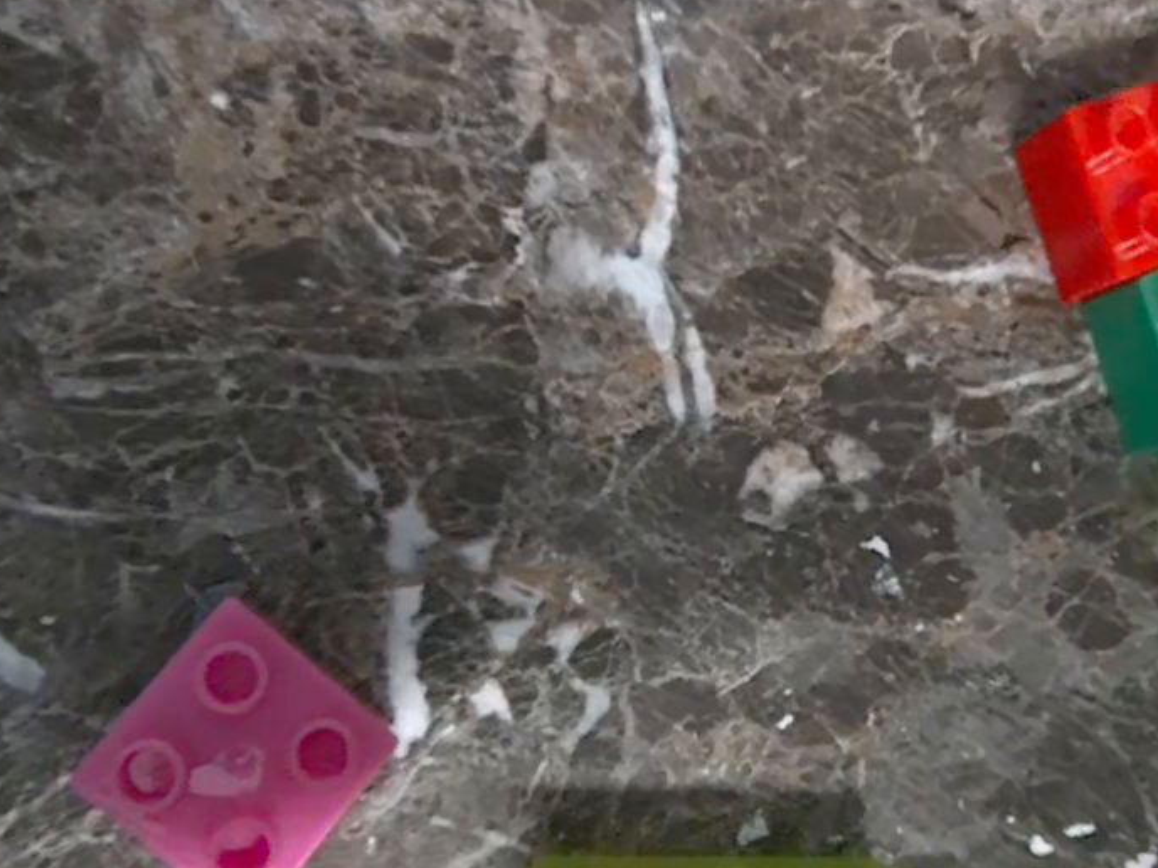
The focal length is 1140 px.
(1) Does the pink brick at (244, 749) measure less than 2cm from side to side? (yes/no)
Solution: no
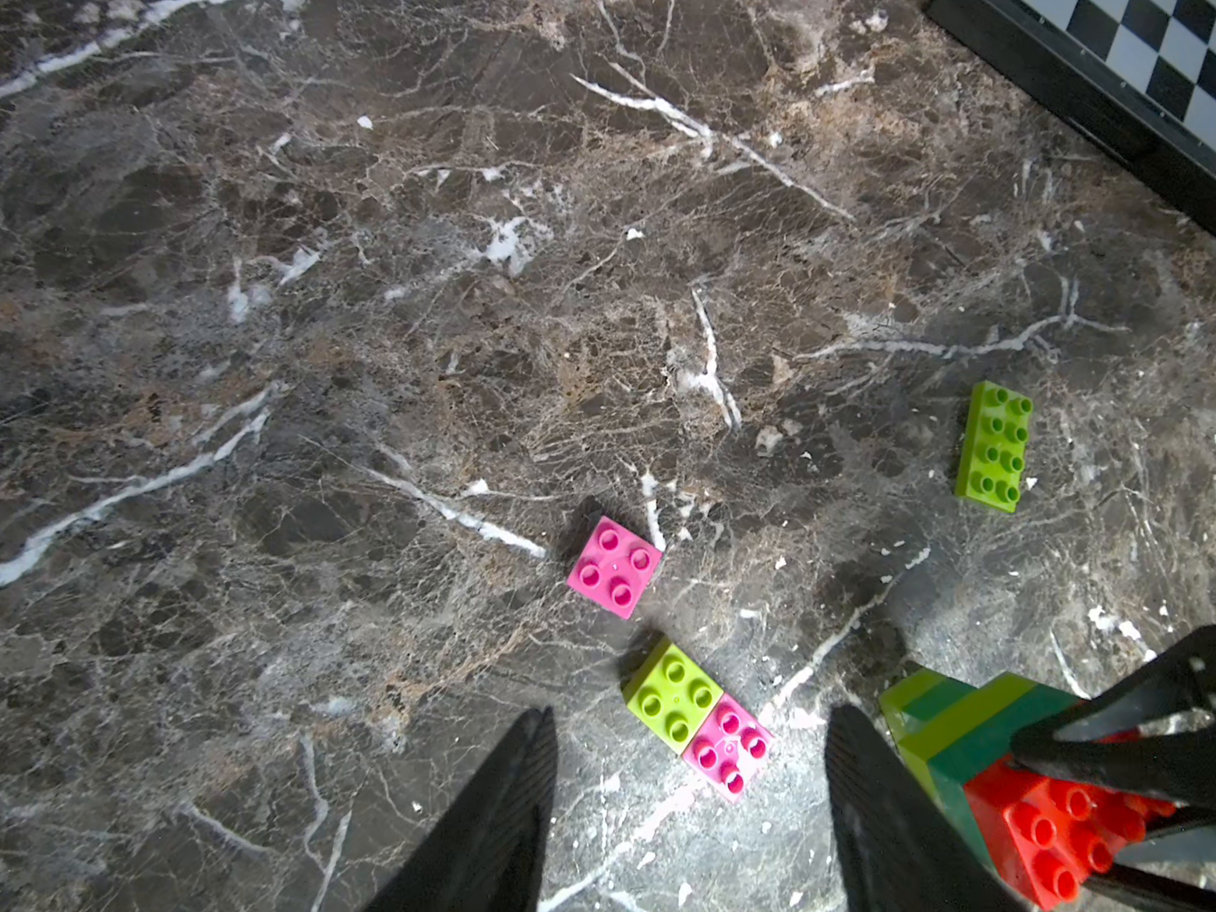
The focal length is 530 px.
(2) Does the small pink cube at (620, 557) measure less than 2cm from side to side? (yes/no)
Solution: no
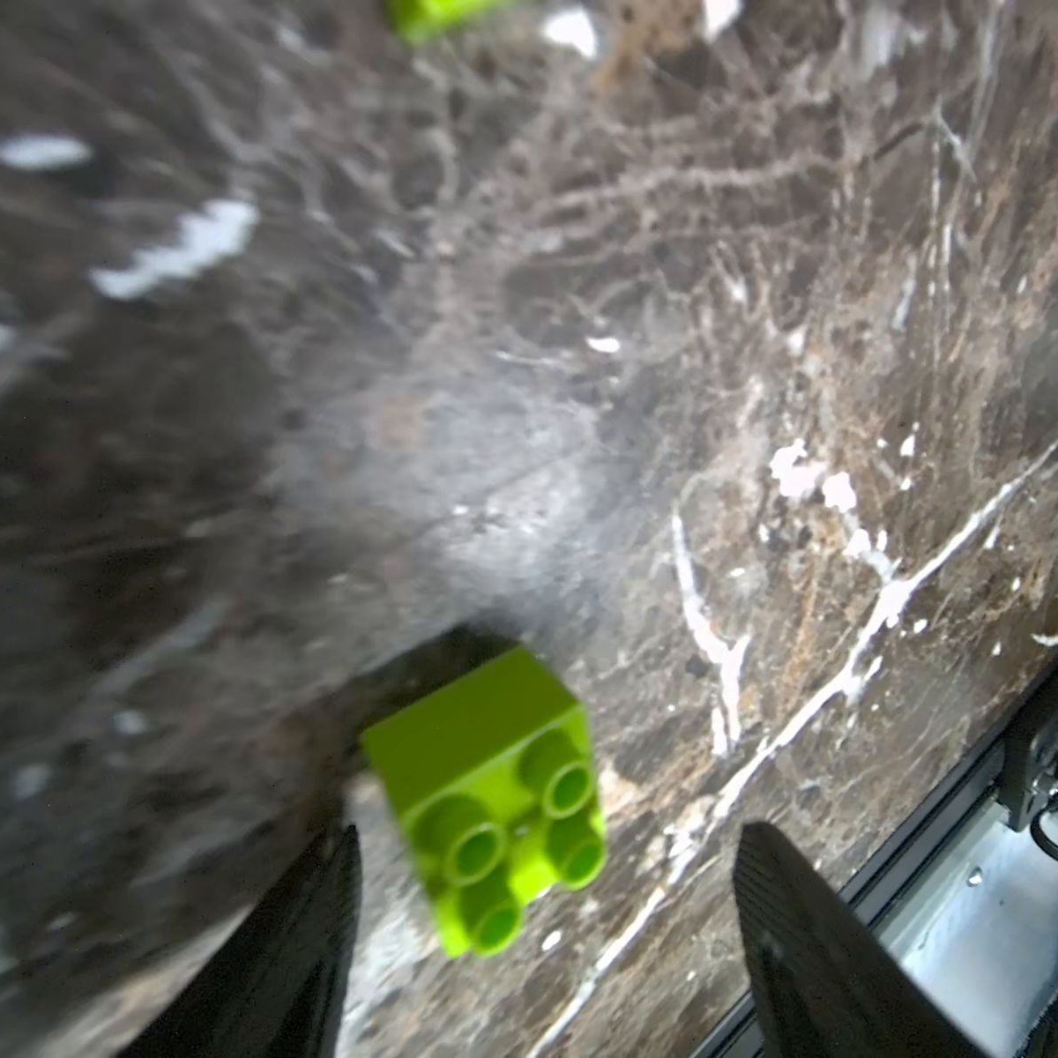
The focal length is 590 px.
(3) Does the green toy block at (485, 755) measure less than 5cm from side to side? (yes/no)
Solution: yes
